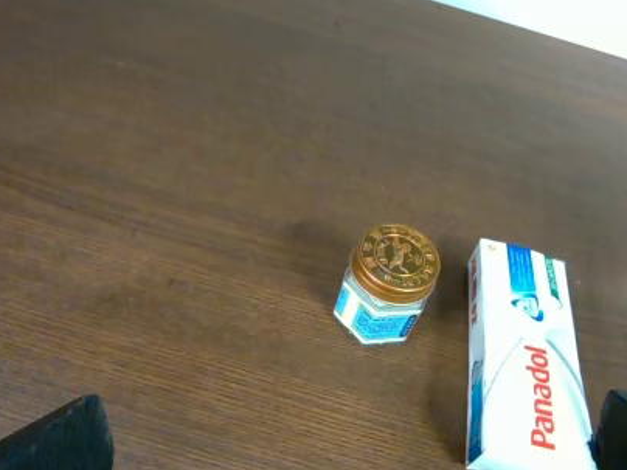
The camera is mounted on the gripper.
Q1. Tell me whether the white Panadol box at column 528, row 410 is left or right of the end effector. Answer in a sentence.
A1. I'd say right.

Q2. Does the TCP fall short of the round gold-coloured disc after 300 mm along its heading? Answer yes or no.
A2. no

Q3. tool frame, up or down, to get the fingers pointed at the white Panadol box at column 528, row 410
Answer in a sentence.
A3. Shift down.

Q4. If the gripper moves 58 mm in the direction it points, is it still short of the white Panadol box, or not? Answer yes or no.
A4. yes

